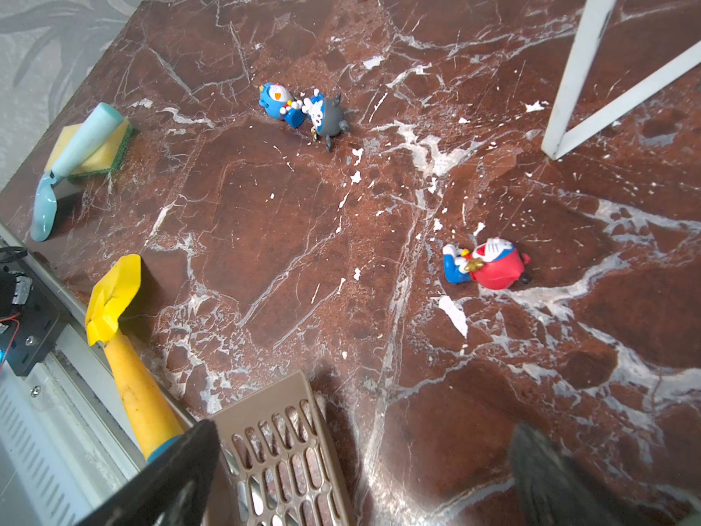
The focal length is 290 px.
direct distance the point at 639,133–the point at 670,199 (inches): 1.8
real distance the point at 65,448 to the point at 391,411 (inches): 11.5
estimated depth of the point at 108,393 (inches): 10.7
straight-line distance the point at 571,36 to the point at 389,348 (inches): 10.4
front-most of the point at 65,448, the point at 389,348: point at 389,348
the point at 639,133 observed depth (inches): 7.3
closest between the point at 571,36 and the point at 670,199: point at 670,199
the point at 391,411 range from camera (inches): 7.2
